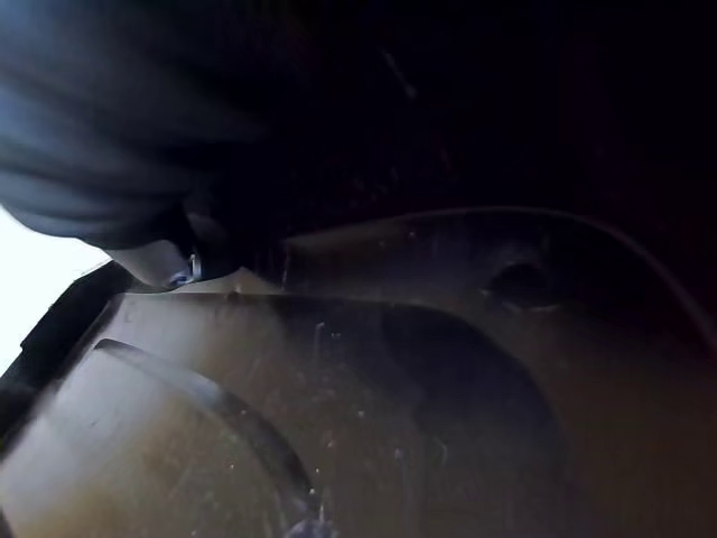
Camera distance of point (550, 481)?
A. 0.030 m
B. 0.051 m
B
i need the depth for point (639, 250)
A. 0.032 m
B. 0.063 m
B
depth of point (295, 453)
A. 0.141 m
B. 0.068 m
B
